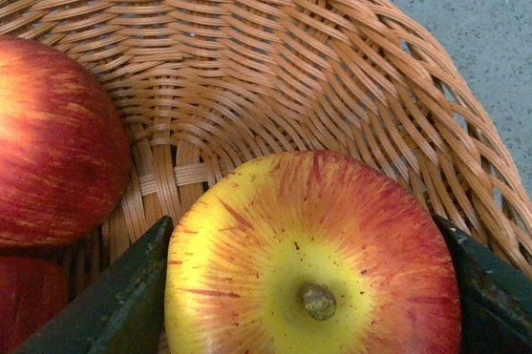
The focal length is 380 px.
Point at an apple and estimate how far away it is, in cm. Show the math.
Location: (314, 231)
Edge pixels: (168, 258), (451, 258)
Span in pixels = 451 − 168 = 283 px
Physical span ≈ 5.9 cm
Depth = focal length × physical span ÷ span in pixels = 380 × 5.9 ÷ 283 = 7.9 cm
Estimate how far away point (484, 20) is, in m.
0.220
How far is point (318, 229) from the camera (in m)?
0.077
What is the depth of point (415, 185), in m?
0.134
